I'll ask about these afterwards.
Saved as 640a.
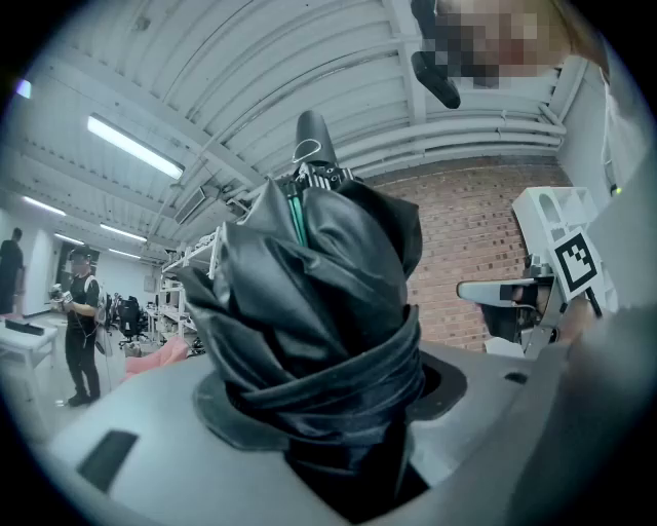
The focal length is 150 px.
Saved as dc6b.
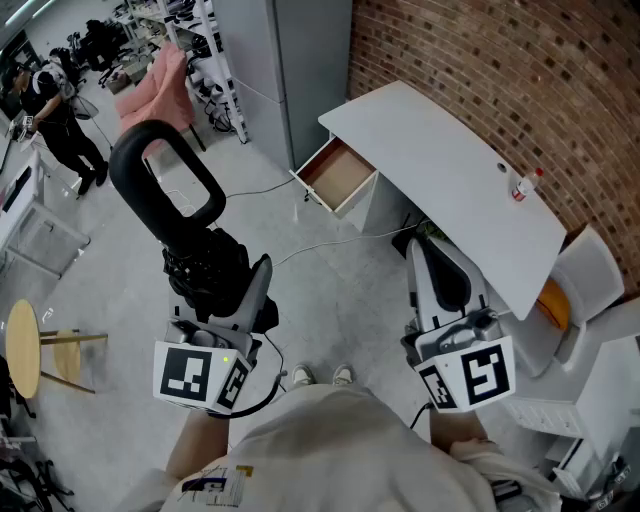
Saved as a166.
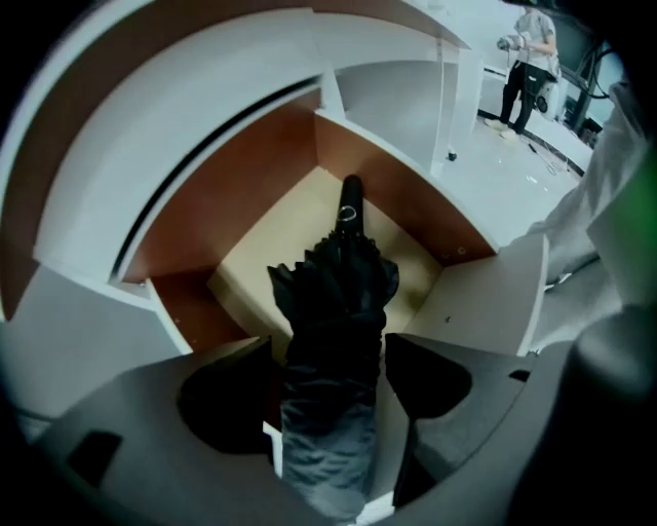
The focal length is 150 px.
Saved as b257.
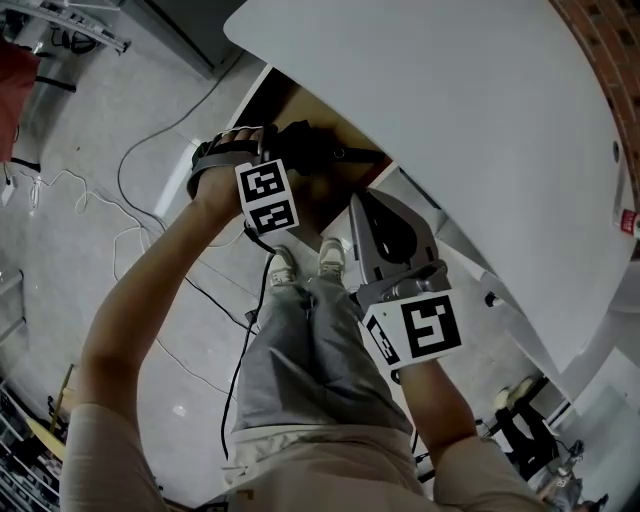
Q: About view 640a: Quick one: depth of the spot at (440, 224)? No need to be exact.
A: It's 45 in away.
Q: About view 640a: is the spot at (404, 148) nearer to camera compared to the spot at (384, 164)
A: yes
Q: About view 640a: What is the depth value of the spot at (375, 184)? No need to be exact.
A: 58 in.
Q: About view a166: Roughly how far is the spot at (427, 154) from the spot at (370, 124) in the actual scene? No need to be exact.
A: They're about 11 in apart.
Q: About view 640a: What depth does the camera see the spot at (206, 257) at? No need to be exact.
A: About 68 in.
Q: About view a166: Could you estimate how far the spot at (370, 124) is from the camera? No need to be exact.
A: Around 22 in.
